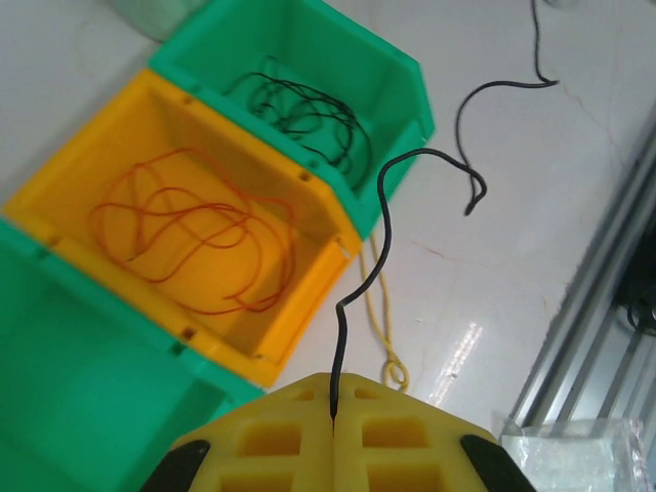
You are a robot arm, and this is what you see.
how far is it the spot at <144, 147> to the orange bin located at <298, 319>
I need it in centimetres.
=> about 16.2 centimetres
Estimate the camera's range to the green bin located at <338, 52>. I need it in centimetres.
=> about 30.9 centimetres
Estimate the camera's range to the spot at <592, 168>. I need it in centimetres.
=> about 39.1 centimetres
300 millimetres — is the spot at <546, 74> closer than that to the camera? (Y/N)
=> N
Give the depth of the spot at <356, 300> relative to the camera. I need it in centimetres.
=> about 31.5 centimetres
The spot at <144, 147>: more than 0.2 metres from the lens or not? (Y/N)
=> Y
